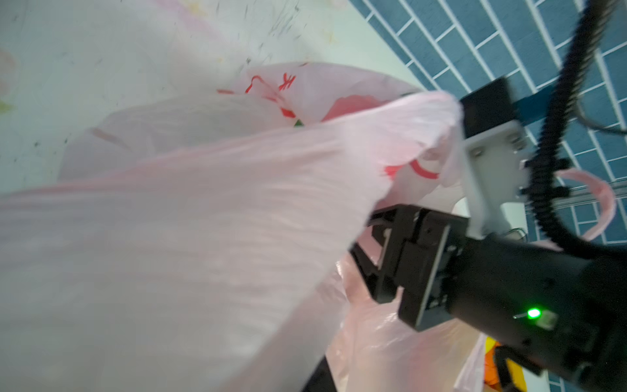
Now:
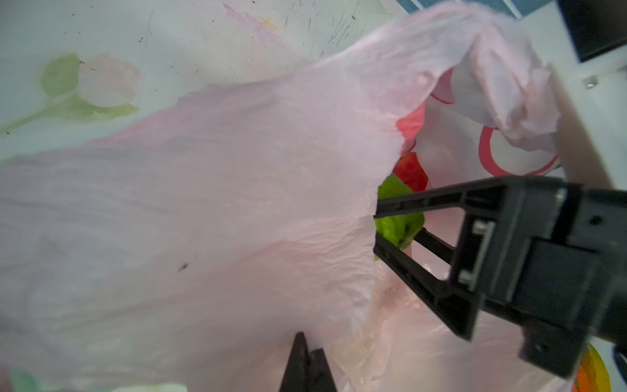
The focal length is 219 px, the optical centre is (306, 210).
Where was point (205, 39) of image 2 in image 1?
[111, 21]
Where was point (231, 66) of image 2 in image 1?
[147, 55]
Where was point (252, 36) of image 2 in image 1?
[175, 22]
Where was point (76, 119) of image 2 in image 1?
out of view
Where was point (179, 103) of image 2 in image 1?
[75, 98]
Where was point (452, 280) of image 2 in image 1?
moved
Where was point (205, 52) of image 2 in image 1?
[111, 37]
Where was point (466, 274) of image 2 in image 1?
moved
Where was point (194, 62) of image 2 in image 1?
[96, 49]
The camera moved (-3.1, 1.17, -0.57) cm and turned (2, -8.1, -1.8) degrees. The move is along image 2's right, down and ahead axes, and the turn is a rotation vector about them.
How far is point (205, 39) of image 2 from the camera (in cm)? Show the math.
Same point in image 1: (111, 21)
Lens distortion: small, but non-square pixels can throw off triangulation
Depth ≈ 21.7 cm
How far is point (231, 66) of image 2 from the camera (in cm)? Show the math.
Same point in image 1: (147, 55)
Lens distortion: small, but non-square pixels can throw off triangulation
Depth ≈ 22.2 cm
